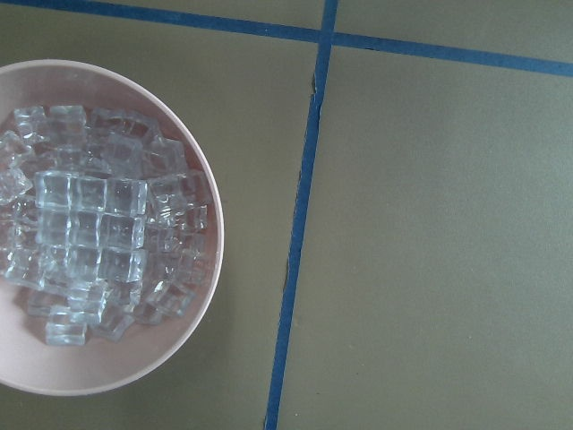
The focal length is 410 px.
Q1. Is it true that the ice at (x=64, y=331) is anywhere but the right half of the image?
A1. Yes

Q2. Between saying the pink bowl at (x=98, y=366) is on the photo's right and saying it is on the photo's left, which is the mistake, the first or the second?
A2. The first

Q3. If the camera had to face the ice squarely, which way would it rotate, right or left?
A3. Left

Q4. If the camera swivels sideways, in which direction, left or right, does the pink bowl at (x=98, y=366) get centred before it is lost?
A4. Left

